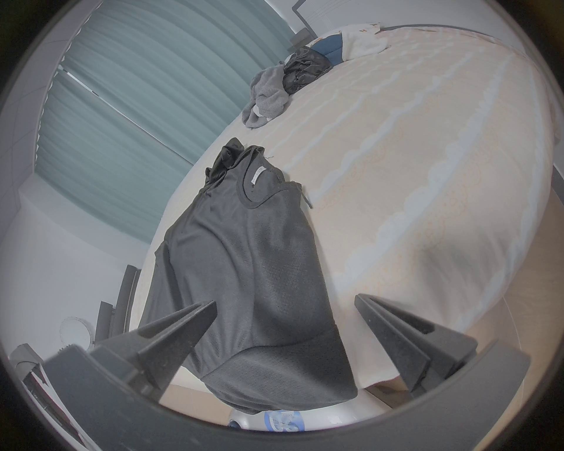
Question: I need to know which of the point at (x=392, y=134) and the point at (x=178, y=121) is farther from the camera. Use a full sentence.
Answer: Comparing the point at (x=392, y=134) with the point at (x=178, y=121), the object at greater depth is the point at (x=178, y=121).

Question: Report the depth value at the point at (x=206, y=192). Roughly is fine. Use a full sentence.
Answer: The camera is separated from the point at (x=206, y=192) by 0.35 m.

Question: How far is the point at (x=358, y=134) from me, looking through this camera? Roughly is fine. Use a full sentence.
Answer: The camera's distance to the point at (x=358, y=134) comes out to 0.14 m.

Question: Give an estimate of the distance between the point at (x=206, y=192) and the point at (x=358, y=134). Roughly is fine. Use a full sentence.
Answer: The point at (x=206, y=192) and the point at (x=358, y=134) sit about 0.34 m from each other.

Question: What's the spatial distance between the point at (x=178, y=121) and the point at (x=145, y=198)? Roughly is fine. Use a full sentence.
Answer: Measured point to point, the point at (x=178, y=121) and the point at (x=145, y=198) are 1.07 m apart.

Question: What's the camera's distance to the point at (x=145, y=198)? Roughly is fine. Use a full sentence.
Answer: The point at (x=145, y=198) lies at roughly 1.52 m from the camera.

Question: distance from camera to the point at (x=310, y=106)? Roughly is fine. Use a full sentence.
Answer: Looking through the camera, the point at (x=310, y=106) is about 0.25 m away.

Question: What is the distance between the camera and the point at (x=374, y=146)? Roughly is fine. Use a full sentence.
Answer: From the lens, the point at (x=374, y=146) is about 0.12 m away.

